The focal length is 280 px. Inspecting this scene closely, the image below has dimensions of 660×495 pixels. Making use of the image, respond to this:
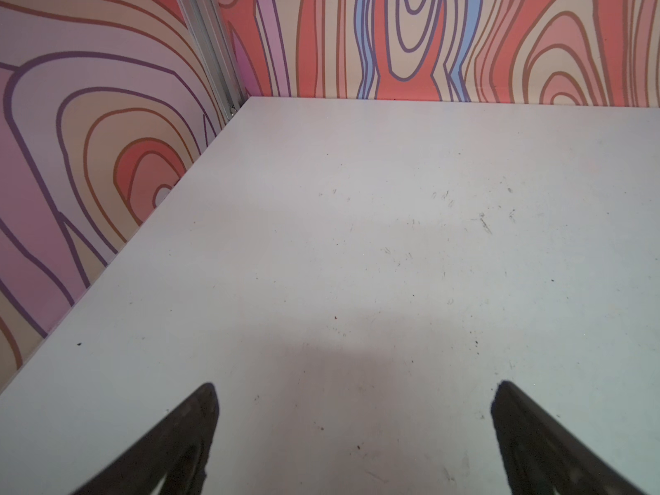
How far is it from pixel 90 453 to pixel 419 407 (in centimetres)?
18.3

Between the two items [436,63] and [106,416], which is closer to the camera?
[106,416]

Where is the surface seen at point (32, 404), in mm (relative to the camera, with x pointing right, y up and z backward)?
(-180, -89, -186)

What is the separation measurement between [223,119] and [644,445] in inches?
21.84

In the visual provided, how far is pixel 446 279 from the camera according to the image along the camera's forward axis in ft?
0.647

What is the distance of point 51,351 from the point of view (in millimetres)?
207

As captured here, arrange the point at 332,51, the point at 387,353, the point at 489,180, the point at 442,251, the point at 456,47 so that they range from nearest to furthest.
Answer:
the point at 387,353
the point at 442,251
the point at 489,180
the point at 456,47
the point at 332,51

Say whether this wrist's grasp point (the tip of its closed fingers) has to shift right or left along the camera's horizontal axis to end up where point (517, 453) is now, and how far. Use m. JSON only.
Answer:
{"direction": "right", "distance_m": 0.045}

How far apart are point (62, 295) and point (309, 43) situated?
393mm

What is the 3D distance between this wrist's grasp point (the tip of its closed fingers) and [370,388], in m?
0.075

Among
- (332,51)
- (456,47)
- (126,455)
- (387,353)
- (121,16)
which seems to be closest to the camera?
(126,455)

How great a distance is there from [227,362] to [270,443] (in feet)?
0.178

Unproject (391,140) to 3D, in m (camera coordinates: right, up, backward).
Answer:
(0.072, 0.117, -0.315)

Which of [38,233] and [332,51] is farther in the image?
[332,51]

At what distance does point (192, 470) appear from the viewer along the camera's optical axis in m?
0.089

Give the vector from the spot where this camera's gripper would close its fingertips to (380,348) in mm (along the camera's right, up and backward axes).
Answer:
(26, -10, -80)

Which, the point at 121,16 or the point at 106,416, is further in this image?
the point at 121,16

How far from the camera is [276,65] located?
41.9 cm

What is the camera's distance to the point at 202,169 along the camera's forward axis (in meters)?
0.320

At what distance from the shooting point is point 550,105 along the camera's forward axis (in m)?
0.321

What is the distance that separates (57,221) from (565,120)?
1.749ft

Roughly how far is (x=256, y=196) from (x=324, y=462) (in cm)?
21.5

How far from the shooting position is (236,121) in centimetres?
37.8

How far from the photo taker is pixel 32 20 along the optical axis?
0.782 feet

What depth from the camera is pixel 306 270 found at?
21.9cm

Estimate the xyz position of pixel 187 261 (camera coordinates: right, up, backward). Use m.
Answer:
(-0.116, -0.011, -0.241)

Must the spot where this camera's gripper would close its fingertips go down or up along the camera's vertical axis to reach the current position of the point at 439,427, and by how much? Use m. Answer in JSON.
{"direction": "down", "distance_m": 0.041}
